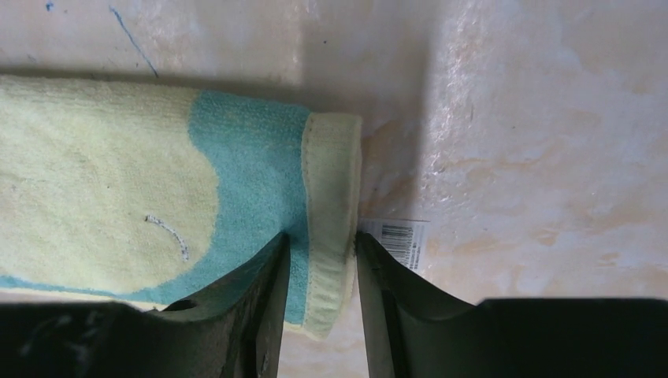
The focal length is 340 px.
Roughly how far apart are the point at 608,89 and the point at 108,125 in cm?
17.3

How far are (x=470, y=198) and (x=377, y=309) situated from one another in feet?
0.238

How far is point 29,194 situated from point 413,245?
0.177m

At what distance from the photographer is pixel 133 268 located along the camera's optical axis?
17.4cm

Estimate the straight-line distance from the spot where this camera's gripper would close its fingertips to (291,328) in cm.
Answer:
6.1

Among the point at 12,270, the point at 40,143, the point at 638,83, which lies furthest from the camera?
the point at 12,270

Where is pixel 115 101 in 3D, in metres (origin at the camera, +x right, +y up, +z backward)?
(-0.079, 0.032, -0.122)

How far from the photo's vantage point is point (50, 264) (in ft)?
0.590

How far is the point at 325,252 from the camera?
5.75 inches

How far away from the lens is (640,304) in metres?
0.034

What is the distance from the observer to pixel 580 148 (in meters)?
0.117

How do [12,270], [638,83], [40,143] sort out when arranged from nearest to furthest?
[638,83], [40,143], [12,270]

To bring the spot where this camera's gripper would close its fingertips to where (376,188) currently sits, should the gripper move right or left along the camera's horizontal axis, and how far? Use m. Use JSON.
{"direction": "right", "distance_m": 0.021}

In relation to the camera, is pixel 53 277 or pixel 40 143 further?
pixel 53 277

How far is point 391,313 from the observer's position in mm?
70

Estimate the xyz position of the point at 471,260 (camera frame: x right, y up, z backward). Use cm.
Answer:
(6.1, -3.1, -15.0)

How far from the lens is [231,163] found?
12.9 centimetres

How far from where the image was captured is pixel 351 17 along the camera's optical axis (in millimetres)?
104

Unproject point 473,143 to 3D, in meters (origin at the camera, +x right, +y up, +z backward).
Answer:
(0.049, 0.017, -0.121)

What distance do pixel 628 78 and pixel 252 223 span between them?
0.141 m

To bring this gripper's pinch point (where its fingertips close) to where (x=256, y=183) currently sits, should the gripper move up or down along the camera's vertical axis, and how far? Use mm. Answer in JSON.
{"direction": "up", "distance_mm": 24}

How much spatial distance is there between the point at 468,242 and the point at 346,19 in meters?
0.101

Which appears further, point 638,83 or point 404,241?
point 404,241

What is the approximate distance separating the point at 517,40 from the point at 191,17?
103mm

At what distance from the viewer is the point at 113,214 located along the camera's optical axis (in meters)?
0.156

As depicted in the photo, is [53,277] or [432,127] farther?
[53,277]

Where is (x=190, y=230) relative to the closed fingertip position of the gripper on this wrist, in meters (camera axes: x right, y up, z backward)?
(-0.061, 0.003, -0.005)
